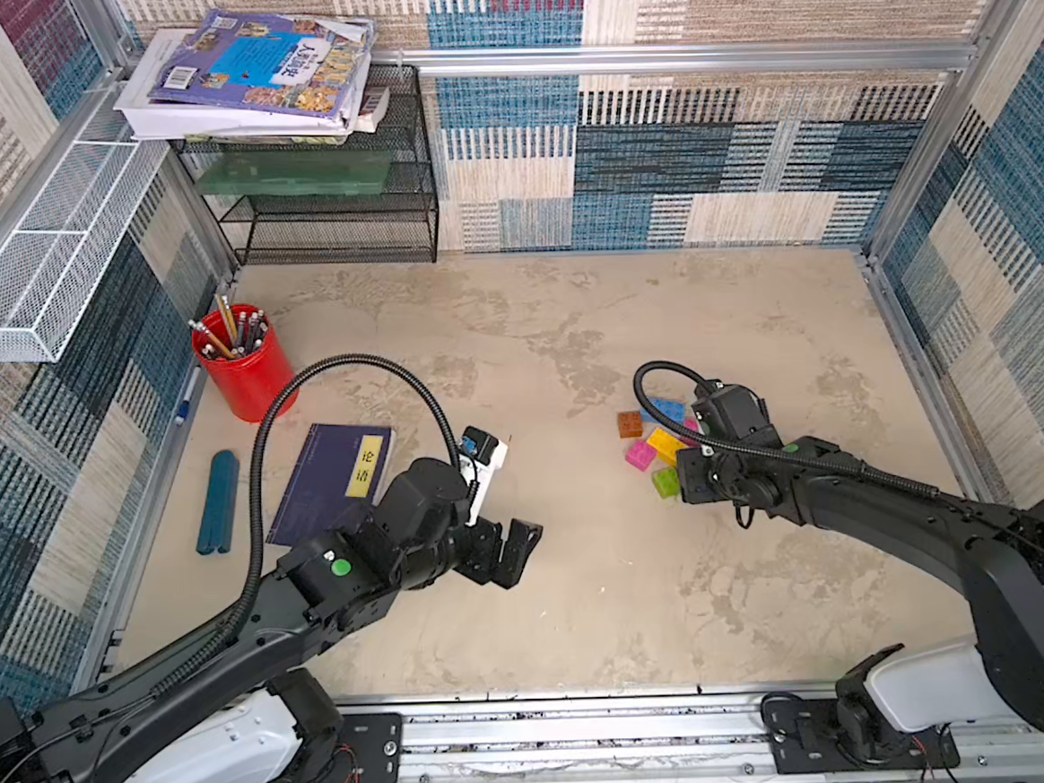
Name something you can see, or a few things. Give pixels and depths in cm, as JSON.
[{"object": "black wire shelf rack", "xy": [371, 192], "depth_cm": 96.2}]
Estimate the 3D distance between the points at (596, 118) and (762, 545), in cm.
66.7
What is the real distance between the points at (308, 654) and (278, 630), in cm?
3.5
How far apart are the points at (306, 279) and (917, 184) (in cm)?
106.1
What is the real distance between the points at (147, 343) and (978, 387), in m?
1.245
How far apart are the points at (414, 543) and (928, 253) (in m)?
0.981
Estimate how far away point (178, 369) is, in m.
1.118
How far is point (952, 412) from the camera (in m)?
1.073
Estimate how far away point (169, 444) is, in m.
1.061
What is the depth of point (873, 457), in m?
0.989
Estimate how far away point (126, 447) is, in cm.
96.1
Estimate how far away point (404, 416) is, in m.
1.030
